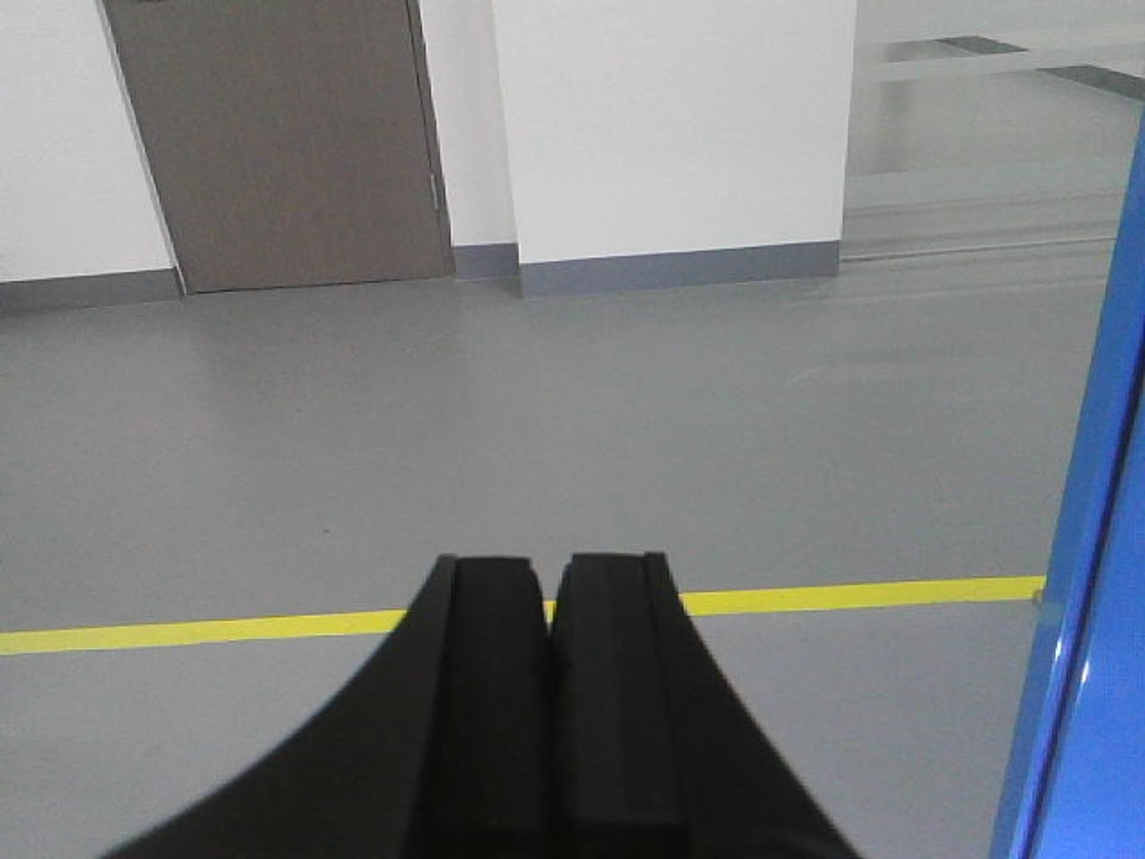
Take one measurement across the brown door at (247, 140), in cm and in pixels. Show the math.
Real size ≈ 89.9 cm
Edges: (144, 147), (435, 128)
Size in pixels = √((435 - 144)² + (147 - 128)²) = 292 px
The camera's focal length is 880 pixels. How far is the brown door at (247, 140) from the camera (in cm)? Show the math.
Depth = focal length × real size / size in pixels = 880 × 89.9 / 292 = 270.9 cm
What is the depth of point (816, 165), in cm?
247.4
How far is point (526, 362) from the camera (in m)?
2.272
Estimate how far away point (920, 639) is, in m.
1.298
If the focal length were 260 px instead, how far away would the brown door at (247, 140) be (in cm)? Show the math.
Depth = focal length × real size / size in pixels = 260 × 89.9 / 292 = 80.0 cm
